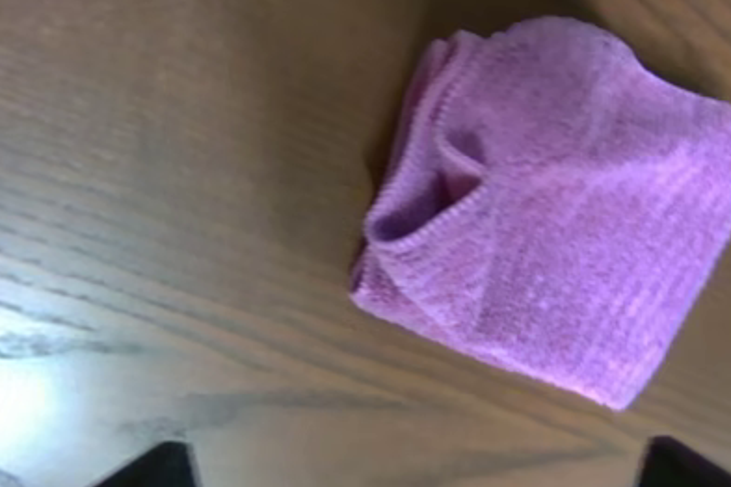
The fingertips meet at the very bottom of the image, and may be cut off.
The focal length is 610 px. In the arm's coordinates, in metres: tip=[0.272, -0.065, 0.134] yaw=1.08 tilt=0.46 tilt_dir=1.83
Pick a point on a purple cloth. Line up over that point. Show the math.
Purple cloth: pixel (560, 203)
Spot straight below the gripper: (272, 289)
Gap right in the picture ≈ 0.102 m
Gap up in the picture ≈ 0.033 m
Picture right, in the arm's axes = (cos(yaw), sin(yaw)) = (cos(1.08), sin(1.08)) = (0.471, 0.882)
Picture up, in the arm's axes = (-sin(yaw), cos(yaw)) = (-0.882, 0.471)
Move = gap right * picture right + gap up * picture up = 0.102 * (0.471, 0.882) + 0.033 * (-0.882, 0.471) = (0.019, 0.106) m
New position = tip + move = (0.272, -0.065) + (0.019, 0.106) = (0.291, 0.041) m
Distance to move = sqrt(0.019^2 + 0.106^2) = 0.108 m
Already lined up (within 0.02 m)? 0.108 >= 0.02, so no
